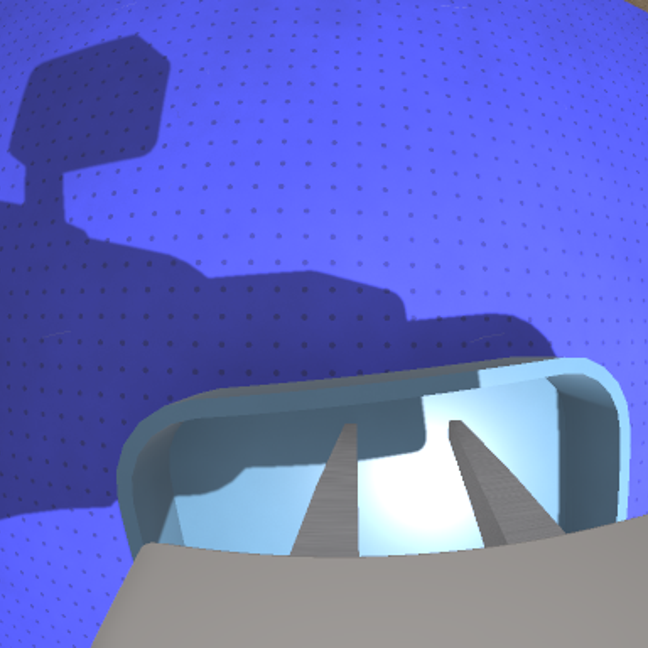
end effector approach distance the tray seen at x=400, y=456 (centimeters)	2.3
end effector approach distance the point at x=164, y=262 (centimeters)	4.5
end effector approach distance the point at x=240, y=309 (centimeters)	4.2
